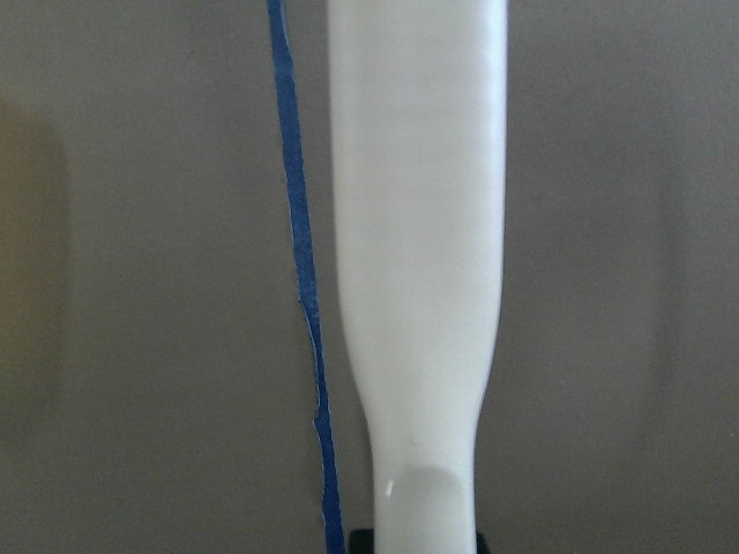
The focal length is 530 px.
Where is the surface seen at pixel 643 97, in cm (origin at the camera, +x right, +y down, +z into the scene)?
(12.8, -8.3, 24.9)

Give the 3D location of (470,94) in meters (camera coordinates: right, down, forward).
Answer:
(0.028, -0.051, 0.151)

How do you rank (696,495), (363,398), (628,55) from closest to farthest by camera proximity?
(363,398) → (628,55) → (696,495)

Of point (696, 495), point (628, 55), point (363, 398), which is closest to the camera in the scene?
point (363, 398)

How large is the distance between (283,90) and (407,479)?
0.20 m

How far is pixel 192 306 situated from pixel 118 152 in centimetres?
8.9

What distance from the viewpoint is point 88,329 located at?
0.963ft

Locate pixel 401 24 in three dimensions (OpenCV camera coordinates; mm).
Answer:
(8, -69, 147)

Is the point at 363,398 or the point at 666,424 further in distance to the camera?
the point at 666,424

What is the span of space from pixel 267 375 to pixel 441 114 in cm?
18.6

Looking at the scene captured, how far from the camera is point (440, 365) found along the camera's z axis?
0.469 ft

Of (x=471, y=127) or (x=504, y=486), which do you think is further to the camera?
(x=504, y=486)

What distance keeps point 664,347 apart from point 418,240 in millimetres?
183

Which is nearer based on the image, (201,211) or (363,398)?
(363,398)

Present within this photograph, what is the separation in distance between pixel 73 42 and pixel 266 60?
0.338 ft

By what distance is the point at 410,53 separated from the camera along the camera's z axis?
14.7cm

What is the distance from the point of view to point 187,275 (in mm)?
284

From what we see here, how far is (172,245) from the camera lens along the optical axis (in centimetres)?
28.3

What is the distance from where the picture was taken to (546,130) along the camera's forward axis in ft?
0.84

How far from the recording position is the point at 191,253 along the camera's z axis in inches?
11.12

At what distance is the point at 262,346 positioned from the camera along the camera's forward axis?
28.4 centimetres

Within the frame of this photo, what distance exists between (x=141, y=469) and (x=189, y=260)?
4.84 inches

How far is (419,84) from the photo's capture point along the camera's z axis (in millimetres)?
146
